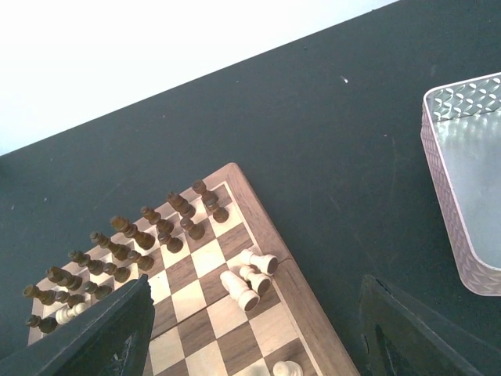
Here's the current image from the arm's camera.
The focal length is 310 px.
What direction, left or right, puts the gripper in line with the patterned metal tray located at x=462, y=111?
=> right
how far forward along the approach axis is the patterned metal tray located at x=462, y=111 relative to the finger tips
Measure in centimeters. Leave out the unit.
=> 22.6
